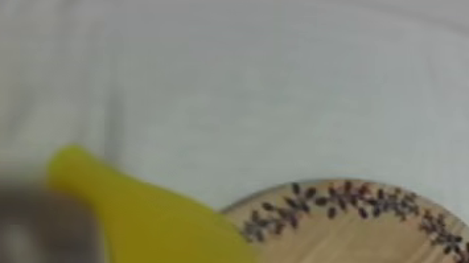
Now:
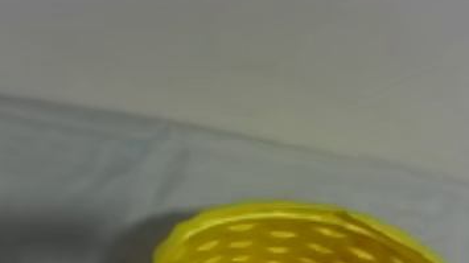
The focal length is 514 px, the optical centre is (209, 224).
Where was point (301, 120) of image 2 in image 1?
out of view
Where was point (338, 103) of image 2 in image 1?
out of view
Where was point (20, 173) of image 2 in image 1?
out of view
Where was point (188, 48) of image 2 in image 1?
out of view
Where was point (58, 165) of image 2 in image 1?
out of view
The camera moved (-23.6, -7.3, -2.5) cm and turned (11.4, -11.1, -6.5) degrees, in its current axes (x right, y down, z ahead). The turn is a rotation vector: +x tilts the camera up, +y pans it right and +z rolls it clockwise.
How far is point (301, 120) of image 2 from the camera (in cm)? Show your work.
Match in image 1: out of view, so can't triangulate
Depth ~ 42.8 cm
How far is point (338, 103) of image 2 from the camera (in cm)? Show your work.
Match in image 1: out of view, so can't triangulate
Depth ~ 40.2 cm
